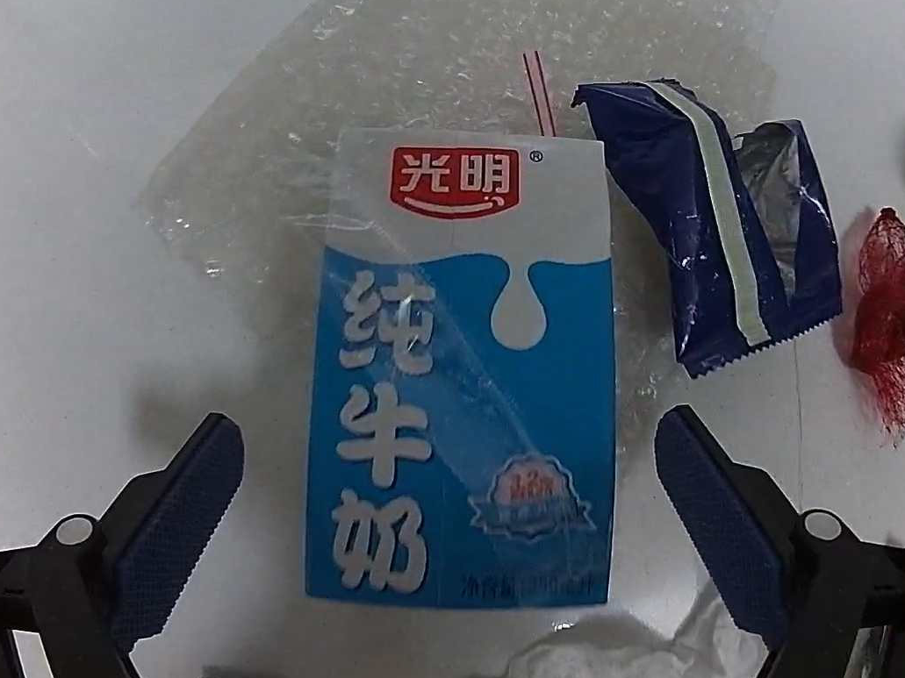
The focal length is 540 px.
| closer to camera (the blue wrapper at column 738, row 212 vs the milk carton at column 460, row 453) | milk carton |
